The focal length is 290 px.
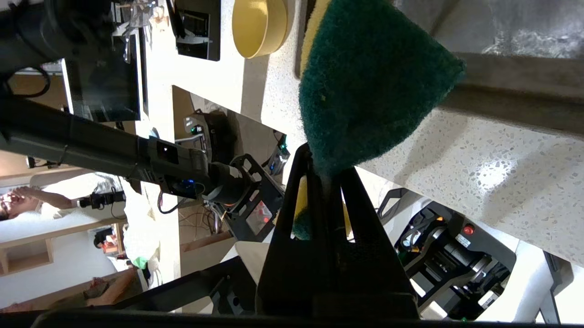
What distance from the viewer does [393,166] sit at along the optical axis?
14.29 inches

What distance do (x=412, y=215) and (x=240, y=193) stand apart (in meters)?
0.67

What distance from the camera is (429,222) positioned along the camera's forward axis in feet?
3.33

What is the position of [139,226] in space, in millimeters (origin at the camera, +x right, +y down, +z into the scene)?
(-796, 317, 1511)

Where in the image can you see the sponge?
[364,87]

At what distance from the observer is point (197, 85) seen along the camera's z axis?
0.84 m

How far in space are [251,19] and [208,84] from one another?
10.58 inches

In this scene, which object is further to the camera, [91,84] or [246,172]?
[91,84]

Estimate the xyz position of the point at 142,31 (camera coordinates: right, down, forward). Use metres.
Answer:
(-0.573, -0.507, 1.104)

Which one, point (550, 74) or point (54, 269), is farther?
point (54, 269)

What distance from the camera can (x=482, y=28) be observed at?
439 millimetres

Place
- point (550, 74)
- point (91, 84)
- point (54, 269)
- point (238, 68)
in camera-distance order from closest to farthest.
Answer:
1. point (550, 74)
2. point (238, 68)
3. point (91, 84)
4. point (54, 269)

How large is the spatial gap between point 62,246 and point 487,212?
5.18 metres

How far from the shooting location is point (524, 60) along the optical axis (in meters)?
0.40

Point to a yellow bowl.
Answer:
(258, 24)

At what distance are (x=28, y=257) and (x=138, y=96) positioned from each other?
13.266 ft

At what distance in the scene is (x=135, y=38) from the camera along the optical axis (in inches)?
43.20

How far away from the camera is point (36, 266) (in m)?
3.81

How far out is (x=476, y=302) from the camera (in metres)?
0.97
